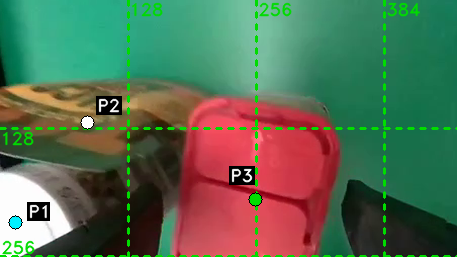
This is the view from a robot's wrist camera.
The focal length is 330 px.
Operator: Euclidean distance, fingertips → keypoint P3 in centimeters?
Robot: 0.9 centimeters.
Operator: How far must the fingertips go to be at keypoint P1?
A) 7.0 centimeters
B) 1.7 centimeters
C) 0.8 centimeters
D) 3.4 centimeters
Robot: A) 7.0 centimeters
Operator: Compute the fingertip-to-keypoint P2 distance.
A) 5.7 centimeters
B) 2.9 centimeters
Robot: A) 5.7 centimeters
